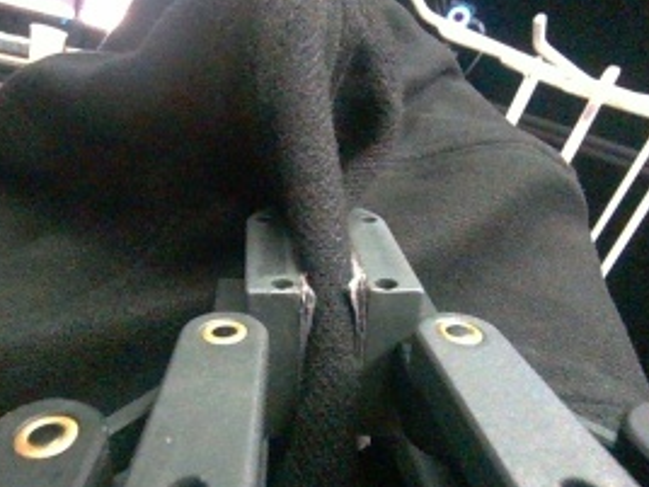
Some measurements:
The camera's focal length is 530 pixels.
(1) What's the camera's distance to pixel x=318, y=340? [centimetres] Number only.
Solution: 8.2
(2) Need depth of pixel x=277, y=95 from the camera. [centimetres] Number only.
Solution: 9.6
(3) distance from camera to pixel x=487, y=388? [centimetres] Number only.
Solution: 6.5
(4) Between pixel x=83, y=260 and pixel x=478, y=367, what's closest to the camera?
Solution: pixel x=478, y=367
